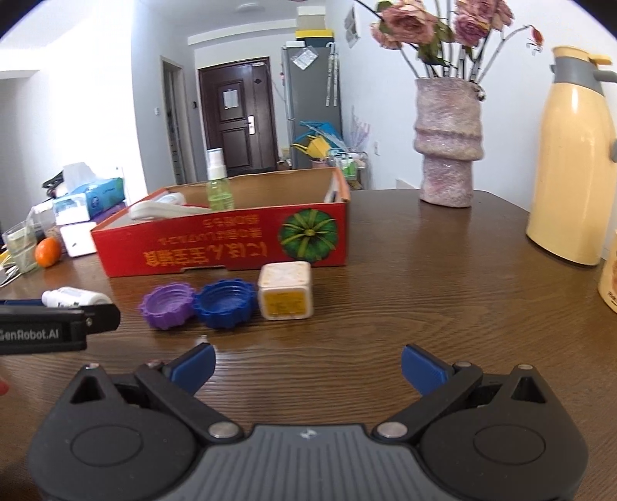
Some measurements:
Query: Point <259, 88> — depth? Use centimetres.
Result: Approximately 370.6 centimetres
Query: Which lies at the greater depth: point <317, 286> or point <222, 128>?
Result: Point <222, 128>
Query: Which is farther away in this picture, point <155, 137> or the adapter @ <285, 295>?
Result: Point <155, 137>
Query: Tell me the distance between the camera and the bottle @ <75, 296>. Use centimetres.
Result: Approximately 15.0 centimetres
